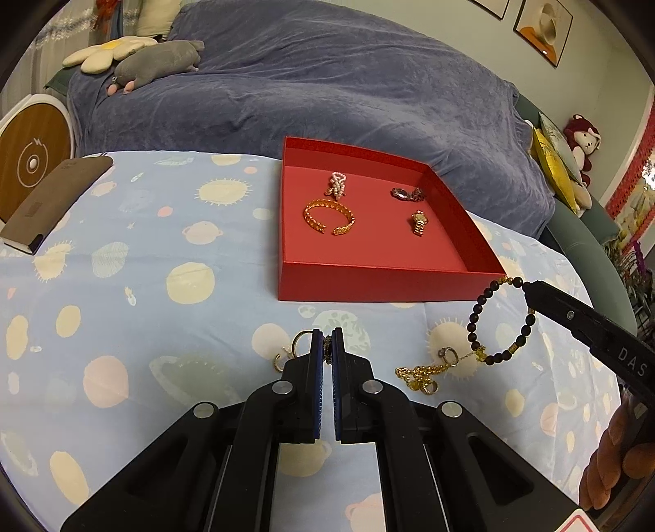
<question>please estimate depth for the small gold earring at column 299, row 340</question>
<answer>Estimated at 192 mm.</answer>
<question>Would you say the gold cuff at column 330, row 217 sits under 500 mm away from the camera? Answer yes or no.</question>
<answer>Yes</answer>
<question>Please report the distance between the lens and the open red tray at column 389, row 282.</question>
<answer>Maybe 209 mm.</answer>
<question>Looking at this photo, what's the depth of the blue cloth at column 143, row 262?</question>
<answer>Depth: 194 mm.</answer>
<question>Camera-to-spot at column 342, row 397 range?</question>
<answer>Somewhere near 77 mm.</answer>
<question>depth check: the spot at column 367, row 130 beyond the spot at column 349, row 460? Answer yes or no.</question>
<answer>Yes</answer>
